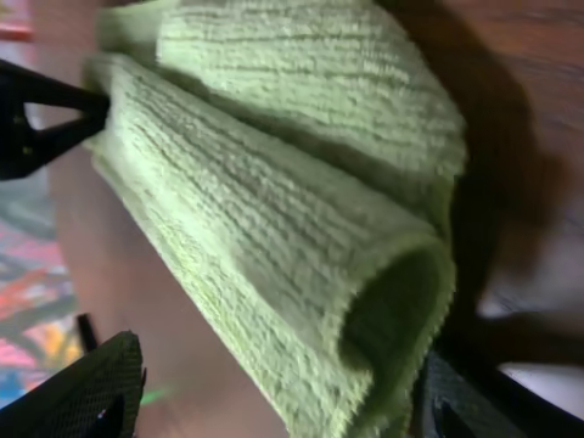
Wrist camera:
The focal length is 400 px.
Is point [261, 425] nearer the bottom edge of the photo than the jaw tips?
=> Yes.
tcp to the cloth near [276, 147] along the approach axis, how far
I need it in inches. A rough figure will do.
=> The cloth near [276, 147] is 1in ahead.
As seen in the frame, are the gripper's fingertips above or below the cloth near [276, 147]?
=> The gripper's fingertips appear below the cloth near [276, 147] in the frame.
